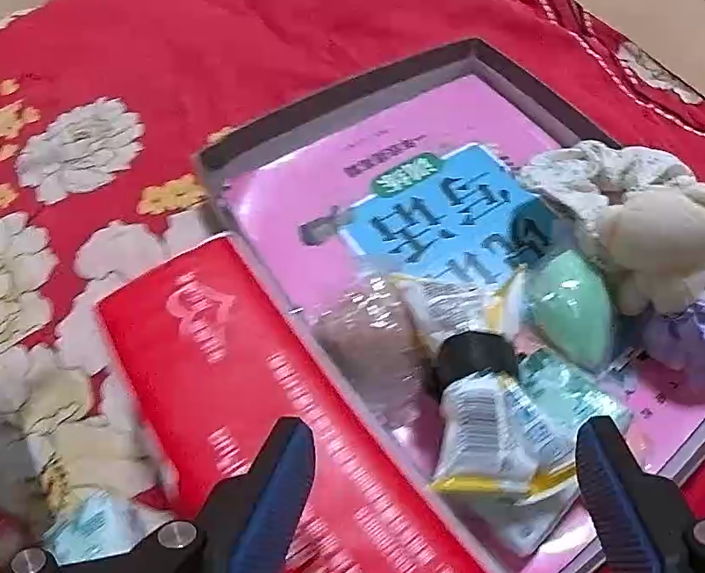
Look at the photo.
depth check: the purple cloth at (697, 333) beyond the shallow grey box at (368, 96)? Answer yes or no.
No
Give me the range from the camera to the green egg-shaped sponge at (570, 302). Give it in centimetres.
About 23.5 cm.
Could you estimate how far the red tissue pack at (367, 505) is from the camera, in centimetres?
I'd estimate 15.9 cm.
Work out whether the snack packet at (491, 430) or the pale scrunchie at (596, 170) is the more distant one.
It would be the pale scrunchie.
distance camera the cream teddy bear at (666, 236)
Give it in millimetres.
Looks like 208 mm.
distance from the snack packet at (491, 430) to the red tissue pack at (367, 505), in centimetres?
roughly 5.2 cm
